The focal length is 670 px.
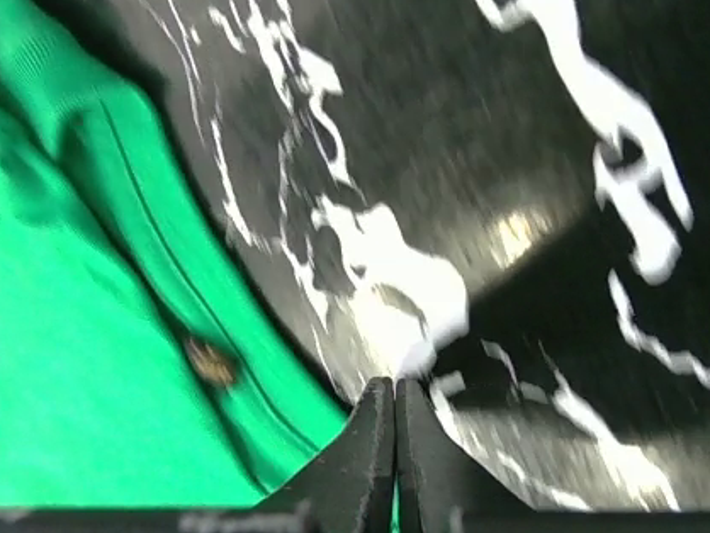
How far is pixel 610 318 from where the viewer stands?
0.391ft

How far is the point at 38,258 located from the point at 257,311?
6.5 centimetres

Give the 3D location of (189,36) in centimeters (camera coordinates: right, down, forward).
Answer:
(-3.6, -5.0, 15.0)

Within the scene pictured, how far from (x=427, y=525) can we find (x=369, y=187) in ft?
0.264

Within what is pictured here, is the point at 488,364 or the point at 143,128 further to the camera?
the point at 143,128

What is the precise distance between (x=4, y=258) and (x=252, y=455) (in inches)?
3.47

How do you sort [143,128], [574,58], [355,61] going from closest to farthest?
[574,58], [355,61], [143,128]

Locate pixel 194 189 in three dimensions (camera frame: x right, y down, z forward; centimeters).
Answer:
(-3.8, -1.8, 16.5)

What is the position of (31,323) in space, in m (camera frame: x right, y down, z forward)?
(-0.095, 0.017, 0.202)

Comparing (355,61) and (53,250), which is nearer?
(355,61)

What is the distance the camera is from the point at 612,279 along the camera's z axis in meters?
0.116

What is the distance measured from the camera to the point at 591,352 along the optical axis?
0.405ft

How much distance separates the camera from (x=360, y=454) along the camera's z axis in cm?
9.9

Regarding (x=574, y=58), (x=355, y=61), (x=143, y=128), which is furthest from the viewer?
(x=143, y=128)

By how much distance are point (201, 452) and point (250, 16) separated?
0.381ft

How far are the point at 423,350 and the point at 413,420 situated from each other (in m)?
0.031

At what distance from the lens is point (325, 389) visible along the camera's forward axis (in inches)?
6.47

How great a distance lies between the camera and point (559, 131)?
11.3 centimetres

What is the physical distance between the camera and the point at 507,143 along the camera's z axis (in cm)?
11.9

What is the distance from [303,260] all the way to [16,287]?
9.5 cm

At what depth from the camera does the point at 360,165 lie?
13.7 cm

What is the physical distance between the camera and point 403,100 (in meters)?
0.127

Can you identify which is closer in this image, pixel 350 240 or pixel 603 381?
pixel 603 381
